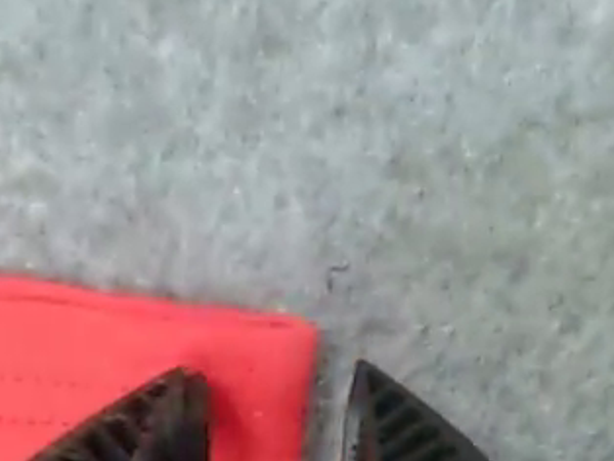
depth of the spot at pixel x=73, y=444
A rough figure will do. It's about 11 centimeters away.
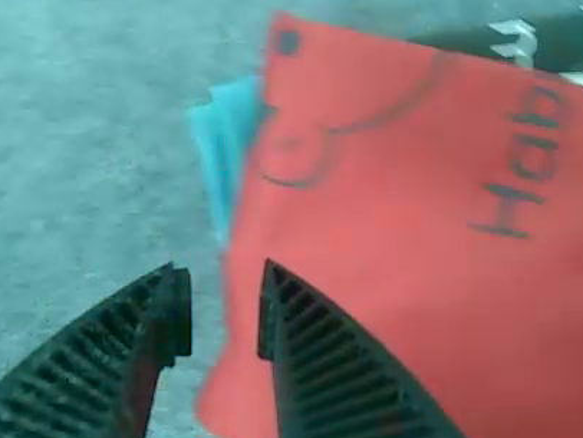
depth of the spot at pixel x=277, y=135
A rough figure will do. It's about 21 centimeters away.
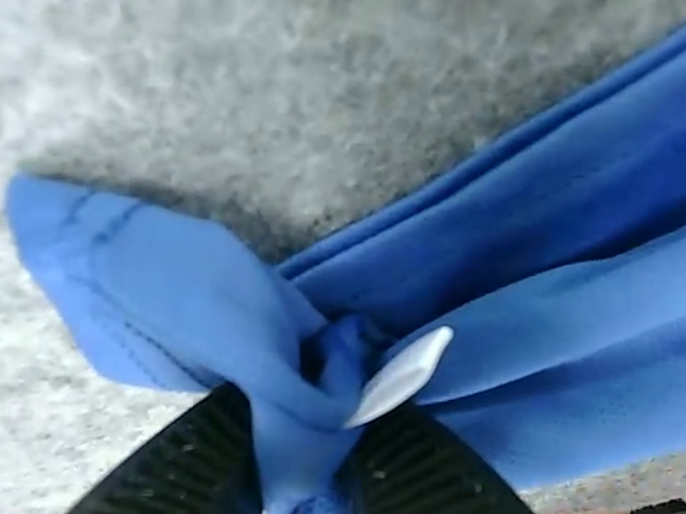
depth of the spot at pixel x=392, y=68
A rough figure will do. It's about 9 centimeters away.
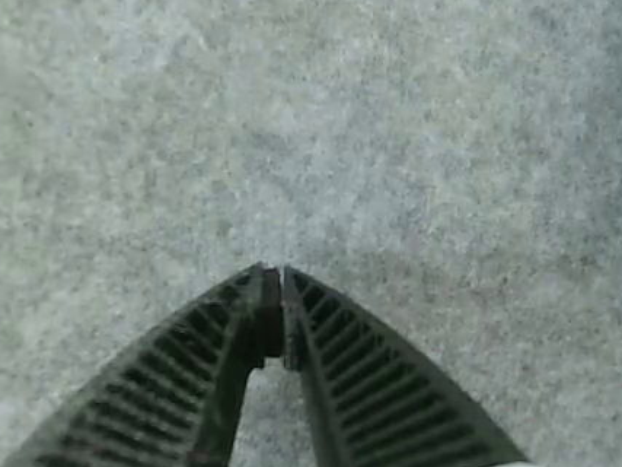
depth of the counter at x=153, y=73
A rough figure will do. It's about 14 centimeters away.
